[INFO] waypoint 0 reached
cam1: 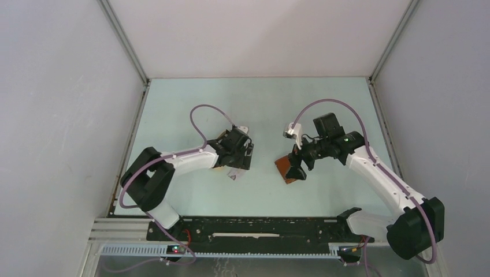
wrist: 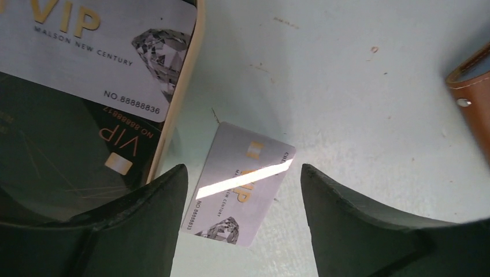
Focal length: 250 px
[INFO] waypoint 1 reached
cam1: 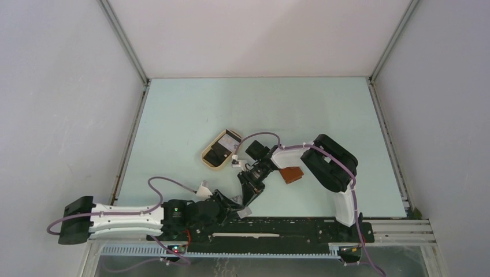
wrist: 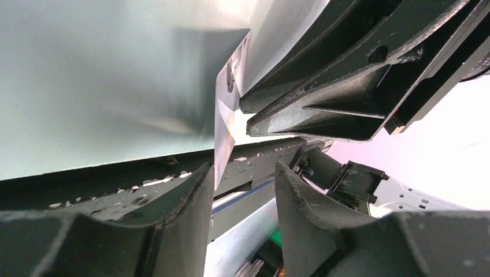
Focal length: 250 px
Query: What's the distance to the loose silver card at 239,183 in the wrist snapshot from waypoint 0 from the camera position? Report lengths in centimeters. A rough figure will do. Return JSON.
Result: {"value_cm": 17}
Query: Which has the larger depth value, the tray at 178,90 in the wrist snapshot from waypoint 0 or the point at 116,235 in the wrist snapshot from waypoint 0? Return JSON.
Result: {"value": "tray at 178,90 in the wrist snapshot from waypoint 0"}
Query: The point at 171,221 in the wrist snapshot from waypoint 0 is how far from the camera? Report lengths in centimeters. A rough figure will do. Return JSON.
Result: {"value_cm": 12}
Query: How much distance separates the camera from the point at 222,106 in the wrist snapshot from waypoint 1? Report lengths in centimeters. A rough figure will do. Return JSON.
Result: {"value_cm": 15}
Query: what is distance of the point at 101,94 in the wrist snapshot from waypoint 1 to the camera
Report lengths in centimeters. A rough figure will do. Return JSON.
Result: {"value_cm": 9}
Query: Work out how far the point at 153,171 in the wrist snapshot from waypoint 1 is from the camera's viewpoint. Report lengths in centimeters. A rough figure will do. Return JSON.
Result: {"value_cm": 14}
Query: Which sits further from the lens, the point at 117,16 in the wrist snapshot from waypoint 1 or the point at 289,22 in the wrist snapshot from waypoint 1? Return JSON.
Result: {"value": "point at 289,22 in the wrist snapshot from waypoint 1"}
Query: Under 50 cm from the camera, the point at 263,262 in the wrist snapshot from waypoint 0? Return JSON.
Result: {"value": true}
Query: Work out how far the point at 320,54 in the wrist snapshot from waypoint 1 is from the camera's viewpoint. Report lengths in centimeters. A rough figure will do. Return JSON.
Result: {"value_cm": 15}
